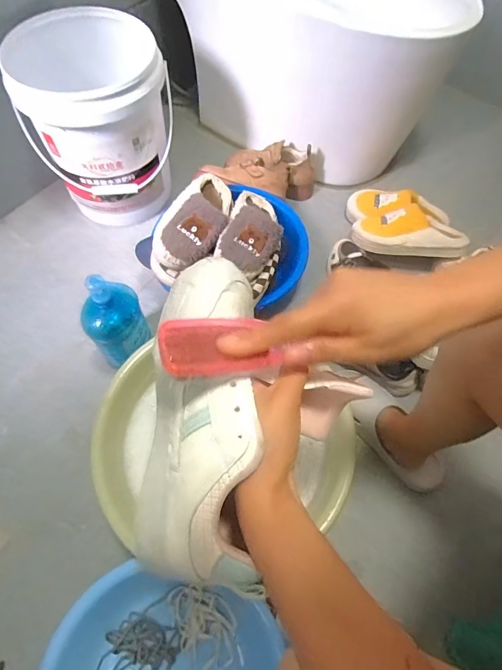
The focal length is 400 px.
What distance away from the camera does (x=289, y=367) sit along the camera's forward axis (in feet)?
0.911

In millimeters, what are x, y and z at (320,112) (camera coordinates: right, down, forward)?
(168, -541, 960)

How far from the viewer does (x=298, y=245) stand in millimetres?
867

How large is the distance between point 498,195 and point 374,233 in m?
0.508

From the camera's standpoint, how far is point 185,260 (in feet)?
2.504

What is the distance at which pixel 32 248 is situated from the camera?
951mm

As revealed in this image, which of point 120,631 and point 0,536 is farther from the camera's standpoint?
point 0,536

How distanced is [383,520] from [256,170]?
2.592ft

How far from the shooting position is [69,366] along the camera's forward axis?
32.74 inches

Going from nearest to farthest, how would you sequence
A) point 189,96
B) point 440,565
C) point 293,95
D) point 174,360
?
point 174,360 < point 440,565 < point 293,95 < point 189,96

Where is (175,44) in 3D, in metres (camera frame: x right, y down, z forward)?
(-0.200, -0.766, 1.036)

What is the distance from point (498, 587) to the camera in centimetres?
65.9

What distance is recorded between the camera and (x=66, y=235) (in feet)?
3.169

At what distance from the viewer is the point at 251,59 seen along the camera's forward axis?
0.913 metres

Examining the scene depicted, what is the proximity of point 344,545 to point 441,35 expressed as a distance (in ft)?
3.093

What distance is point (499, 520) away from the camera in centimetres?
69.6

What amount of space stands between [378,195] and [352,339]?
2.703 ft

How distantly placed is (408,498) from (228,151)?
98.6cm

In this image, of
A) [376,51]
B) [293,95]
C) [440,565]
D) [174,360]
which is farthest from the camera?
[293,95]

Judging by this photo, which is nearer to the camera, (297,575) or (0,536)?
(297,575)

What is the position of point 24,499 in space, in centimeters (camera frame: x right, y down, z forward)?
(-41.3, 29.8, 71.8)

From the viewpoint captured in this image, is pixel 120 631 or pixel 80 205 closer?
pixel 120 631

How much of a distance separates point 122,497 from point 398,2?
119.0 cm
